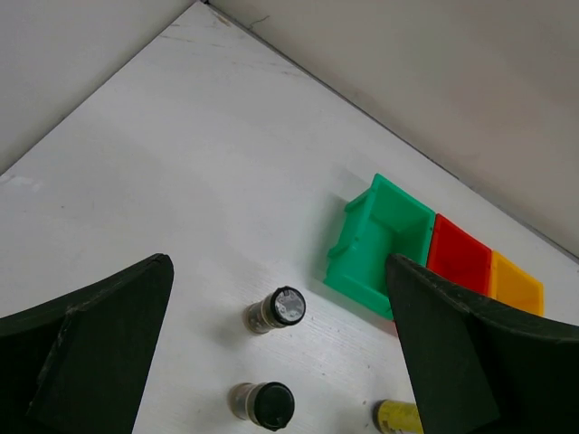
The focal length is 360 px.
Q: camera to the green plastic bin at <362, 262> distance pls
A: 556 mm.
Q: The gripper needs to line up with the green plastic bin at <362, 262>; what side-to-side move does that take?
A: 117 mm right.
